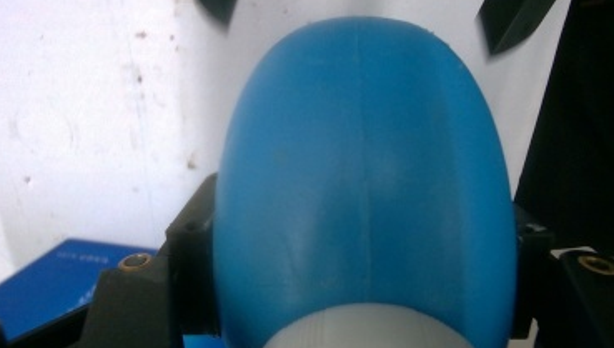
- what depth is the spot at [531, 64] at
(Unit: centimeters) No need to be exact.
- Estimated at 24 cm.
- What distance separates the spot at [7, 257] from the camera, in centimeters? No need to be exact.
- The camera is 35 cm from the spot at [7, 257].
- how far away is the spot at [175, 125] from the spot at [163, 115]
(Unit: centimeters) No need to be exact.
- It's about 1 cm.
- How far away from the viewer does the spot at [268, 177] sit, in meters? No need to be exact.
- I'd estimate 0.07 m.
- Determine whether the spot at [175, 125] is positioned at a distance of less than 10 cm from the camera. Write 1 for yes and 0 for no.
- 0
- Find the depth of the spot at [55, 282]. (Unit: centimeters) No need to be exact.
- Approximately 28 cm.
